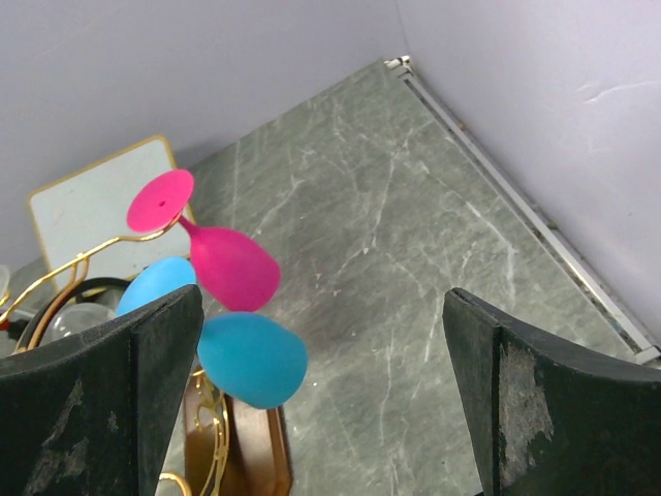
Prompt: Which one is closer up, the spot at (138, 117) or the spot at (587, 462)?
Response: The spot at (587, 462)

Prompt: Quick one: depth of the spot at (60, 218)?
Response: 71.1 cm

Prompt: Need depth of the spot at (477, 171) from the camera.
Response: 58.3 cm

